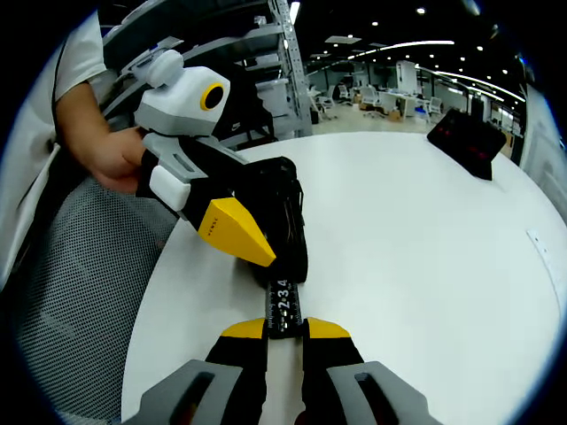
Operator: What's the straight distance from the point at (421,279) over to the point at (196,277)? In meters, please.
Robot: 0.229 m.
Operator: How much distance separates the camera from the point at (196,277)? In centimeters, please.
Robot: 18.4 cm.
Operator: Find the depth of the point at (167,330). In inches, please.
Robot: 5.3 in.
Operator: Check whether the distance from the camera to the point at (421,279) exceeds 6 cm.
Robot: Yep.
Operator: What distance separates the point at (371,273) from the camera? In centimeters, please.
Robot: 15.4 cm.
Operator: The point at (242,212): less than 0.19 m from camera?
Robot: Yep.
